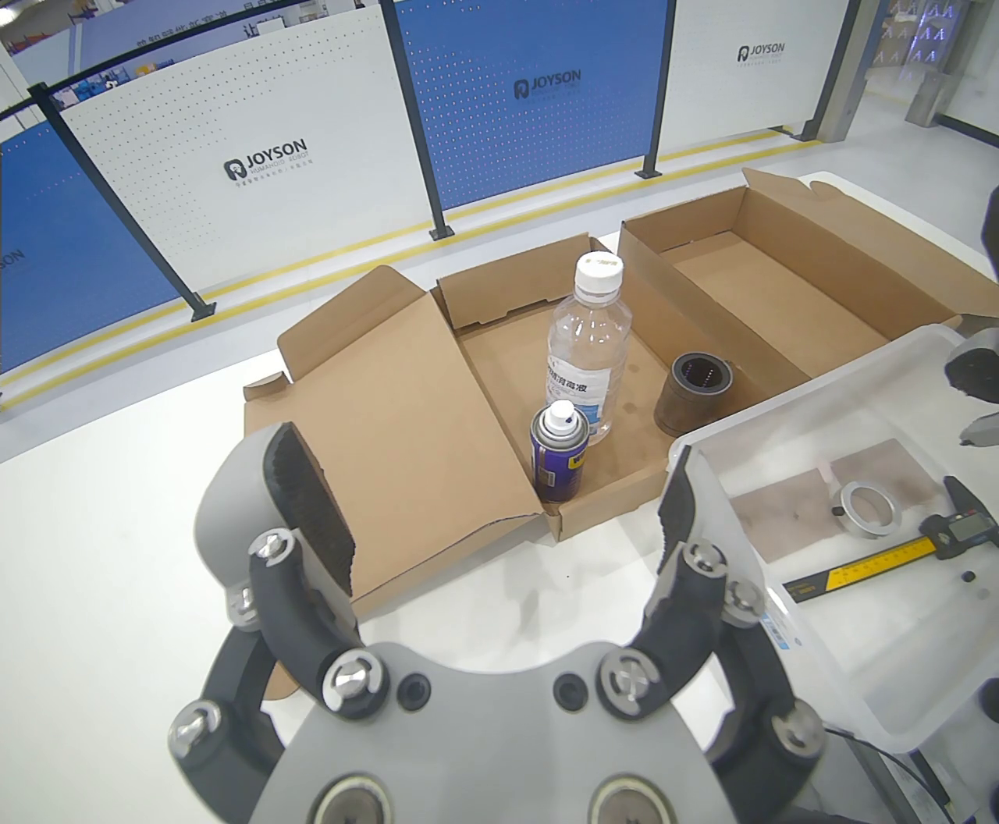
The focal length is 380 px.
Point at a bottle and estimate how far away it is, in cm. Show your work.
Location: (591, 324)
Endpoints: (548, 341), (626, 352)
Apparent span = sqrt((626 - 548)^2 + (352 - 341)^2) = 79 px
Real span: about 5.9 cm
Depth = focal length * real span / apparent span = 380 * 5.9 / 79 = 28.4 cm
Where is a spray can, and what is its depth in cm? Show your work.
Location: (559, 430)
Endpoints: (532, 451), (584, 451)
Apparent span = 584 - 532 = 52 px
Real span: about 3.9 cm
Depth = focal length * real span / apparent span = 380 * 3.9 / 52 = 28.5 cm
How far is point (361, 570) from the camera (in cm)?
30.1
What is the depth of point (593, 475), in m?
0.355
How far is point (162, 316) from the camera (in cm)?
207.9
